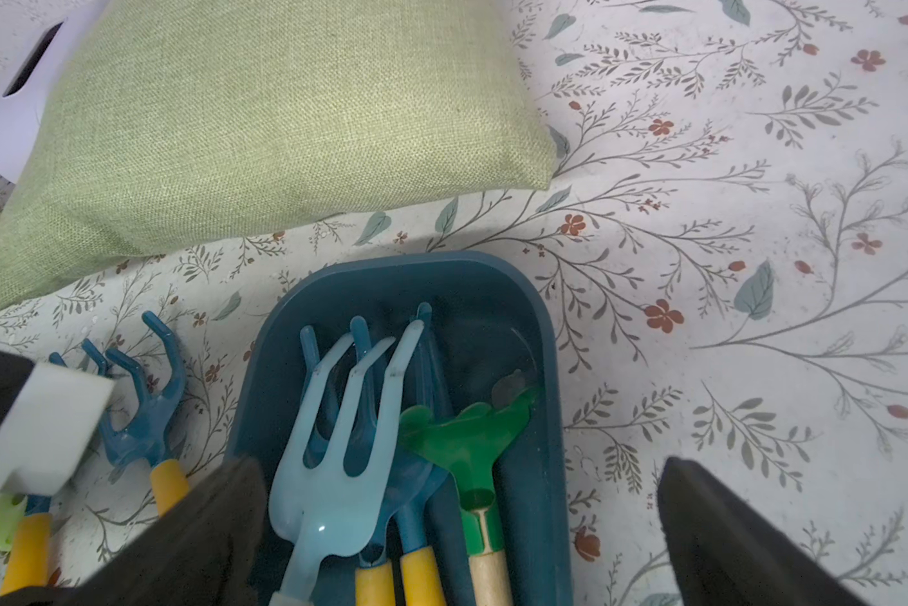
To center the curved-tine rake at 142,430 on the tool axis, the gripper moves 22.8 centimeters to the left and 16.2 centimeters down.
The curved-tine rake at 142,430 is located 31.9 centimeters from the end effector's fingertips.
